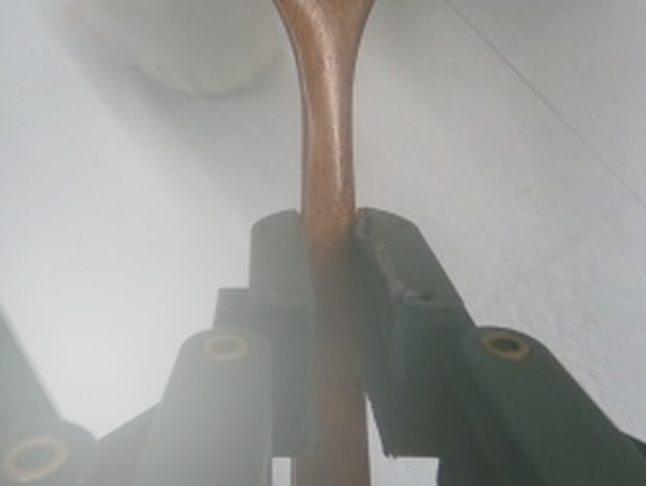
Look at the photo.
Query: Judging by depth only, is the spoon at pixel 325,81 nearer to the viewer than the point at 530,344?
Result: No
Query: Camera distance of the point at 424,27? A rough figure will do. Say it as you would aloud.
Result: Twenty-one centimetres
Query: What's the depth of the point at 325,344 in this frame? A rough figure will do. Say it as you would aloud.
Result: Nine centimetres
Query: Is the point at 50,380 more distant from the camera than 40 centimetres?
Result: No
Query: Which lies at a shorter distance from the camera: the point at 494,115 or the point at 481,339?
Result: The point at 481,339
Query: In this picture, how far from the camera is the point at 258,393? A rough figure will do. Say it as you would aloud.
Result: Six centimetres
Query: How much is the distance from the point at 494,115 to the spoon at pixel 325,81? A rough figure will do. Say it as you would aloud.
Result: Twelve centimetres
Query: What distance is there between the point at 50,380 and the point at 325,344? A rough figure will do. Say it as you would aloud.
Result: Fifteen centimetres
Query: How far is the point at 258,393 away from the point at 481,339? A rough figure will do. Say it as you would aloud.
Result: Three centimetres
